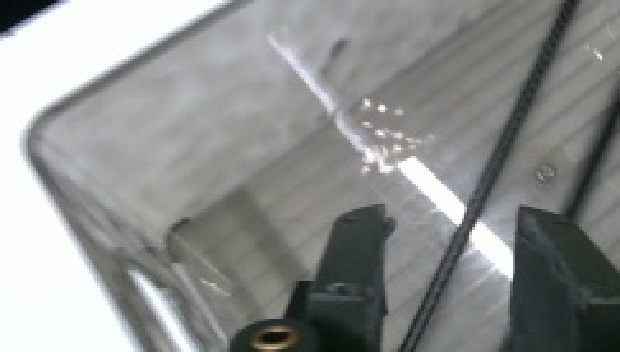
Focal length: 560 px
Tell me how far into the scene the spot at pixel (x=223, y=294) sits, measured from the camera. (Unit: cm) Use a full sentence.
The camera is separated from the spot at pixel (x=223, y=294) by 20.6 centimetres.
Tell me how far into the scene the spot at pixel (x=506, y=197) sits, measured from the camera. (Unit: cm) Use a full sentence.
The camera is separated from the spot at pixel (x=506, y=197) by 19.7 centimetres.
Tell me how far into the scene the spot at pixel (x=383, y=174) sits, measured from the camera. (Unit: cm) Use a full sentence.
The camera is separated from the spot at pixel (x=383, y=174) by 21.4 centimetres.
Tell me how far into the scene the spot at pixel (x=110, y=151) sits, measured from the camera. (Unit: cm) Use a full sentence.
The camera is separated from the spot at pixel (x=110, y=151) by 17.8 centimetres.
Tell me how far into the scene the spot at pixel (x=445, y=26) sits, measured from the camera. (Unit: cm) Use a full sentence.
The camera is separated from the spot at pixel (x=445, y=26) by 23.0 centimetres.
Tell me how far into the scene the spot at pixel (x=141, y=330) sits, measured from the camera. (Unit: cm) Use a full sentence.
The camera is separated from the spot at pixel (x=141, y=330) by 12.6 centimetres.
